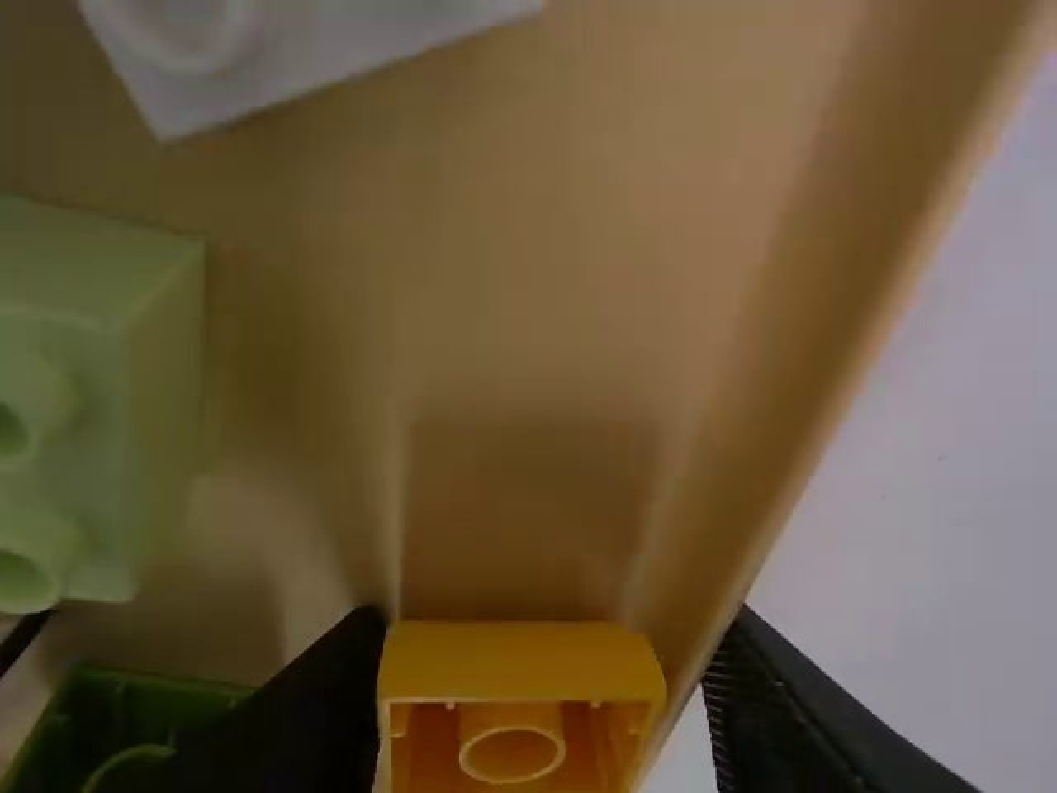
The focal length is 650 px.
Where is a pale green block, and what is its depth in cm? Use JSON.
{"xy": [118, 397], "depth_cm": 4.8}
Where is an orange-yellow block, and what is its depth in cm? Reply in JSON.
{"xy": [521, 661], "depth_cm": 7.2}
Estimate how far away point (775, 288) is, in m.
0.067
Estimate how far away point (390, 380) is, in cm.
7.1
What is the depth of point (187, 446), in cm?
6.6
